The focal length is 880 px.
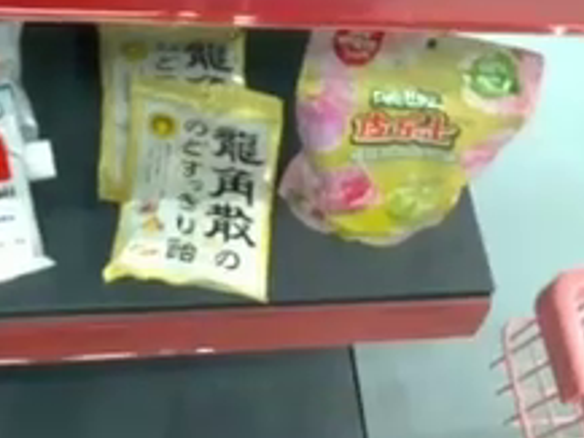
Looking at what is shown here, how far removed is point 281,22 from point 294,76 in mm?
471

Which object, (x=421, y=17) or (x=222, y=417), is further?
(x=222, y=417)

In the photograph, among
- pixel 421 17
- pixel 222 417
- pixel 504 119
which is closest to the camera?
pixel 421 17

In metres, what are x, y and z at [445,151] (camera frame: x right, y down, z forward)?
(0.118, -0.049, 0.688)

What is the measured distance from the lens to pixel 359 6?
36.9cm

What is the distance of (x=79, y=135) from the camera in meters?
0.751

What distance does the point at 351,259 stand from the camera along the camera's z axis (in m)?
0.761

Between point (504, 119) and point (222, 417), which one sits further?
point (222, 417)

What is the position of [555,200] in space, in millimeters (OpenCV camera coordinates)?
(462, -28, 1575)

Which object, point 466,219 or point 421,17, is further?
point 466,219

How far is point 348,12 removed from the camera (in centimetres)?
37.0

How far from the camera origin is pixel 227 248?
2.352 feet

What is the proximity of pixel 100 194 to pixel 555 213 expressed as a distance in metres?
1.035

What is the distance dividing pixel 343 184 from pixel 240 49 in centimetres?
18.3

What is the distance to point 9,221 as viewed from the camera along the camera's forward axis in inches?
26.65

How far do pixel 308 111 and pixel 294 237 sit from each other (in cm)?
13.3

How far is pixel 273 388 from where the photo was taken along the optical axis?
1.100 meters

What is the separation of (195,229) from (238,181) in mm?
60

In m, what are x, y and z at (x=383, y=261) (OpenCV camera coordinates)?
(0.080, 0.040, 0.767)

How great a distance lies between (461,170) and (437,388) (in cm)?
65.8

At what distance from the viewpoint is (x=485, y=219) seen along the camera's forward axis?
59.46 inches

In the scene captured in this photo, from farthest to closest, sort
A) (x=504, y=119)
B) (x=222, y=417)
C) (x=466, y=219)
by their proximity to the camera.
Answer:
(x=222, y=417) → (x=466, y=219) → (x=504, y=119)

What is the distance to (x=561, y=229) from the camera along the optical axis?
1.551 metres
